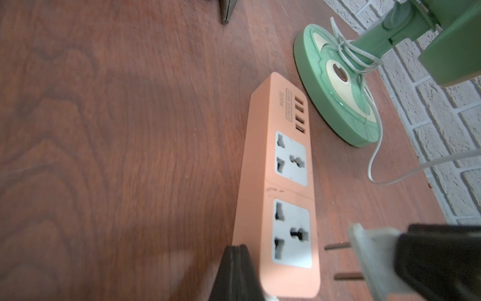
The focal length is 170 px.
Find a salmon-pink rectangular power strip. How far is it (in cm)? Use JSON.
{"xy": [274, 227], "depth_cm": 9.2}
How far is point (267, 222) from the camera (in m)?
0.091
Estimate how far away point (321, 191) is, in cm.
17.8
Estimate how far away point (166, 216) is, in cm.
9.4
